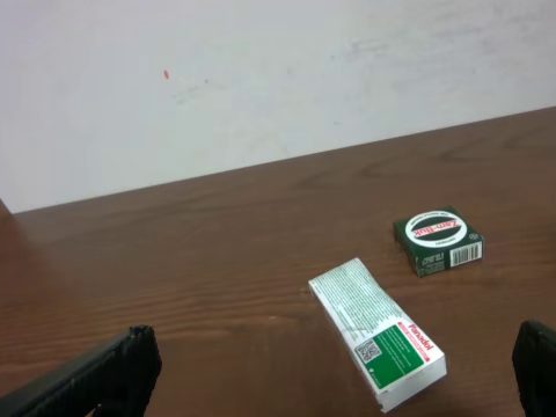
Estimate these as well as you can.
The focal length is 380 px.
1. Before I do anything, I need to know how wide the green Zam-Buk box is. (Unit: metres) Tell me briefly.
Something like 0.064 m.
